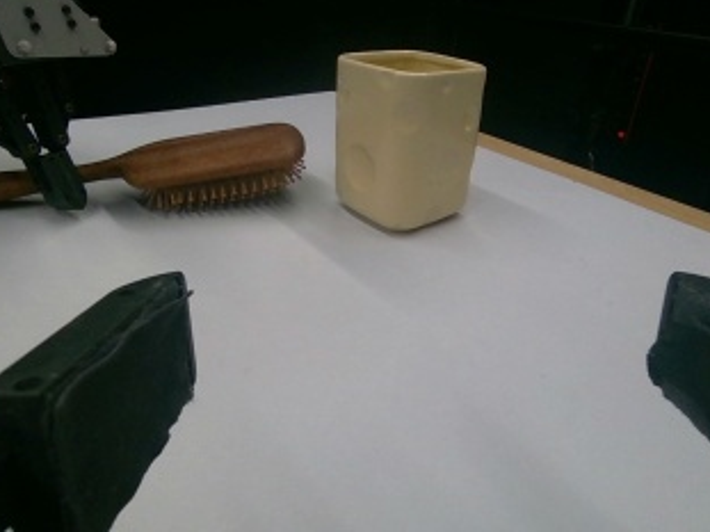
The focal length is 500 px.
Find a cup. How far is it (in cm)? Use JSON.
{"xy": [409, 140], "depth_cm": 31.2}
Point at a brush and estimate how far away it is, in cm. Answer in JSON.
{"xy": [206, 156], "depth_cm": 35.5}
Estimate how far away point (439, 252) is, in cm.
33.3
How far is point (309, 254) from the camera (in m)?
0.321
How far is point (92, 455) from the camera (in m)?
0.063
